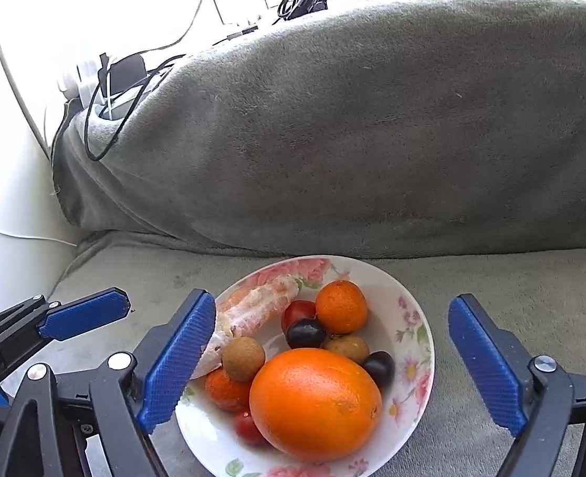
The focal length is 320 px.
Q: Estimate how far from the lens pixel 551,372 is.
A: Roughly 58 millimetres
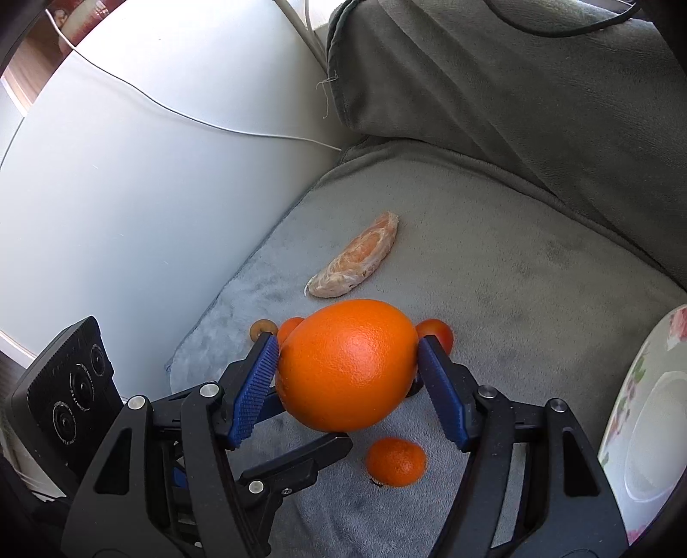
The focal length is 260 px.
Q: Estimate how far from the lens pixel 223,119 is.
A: Roughly 249 millimetres
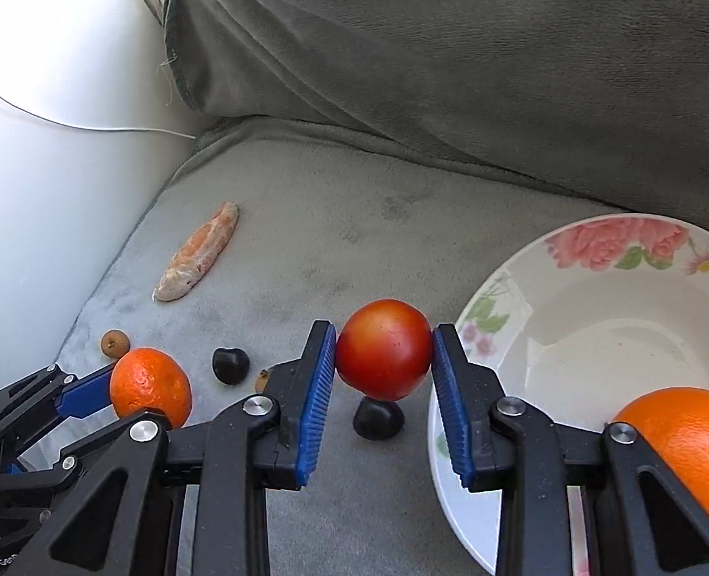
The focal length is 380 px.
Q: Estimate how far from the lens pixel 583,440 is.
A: Roughly 72 millimetres
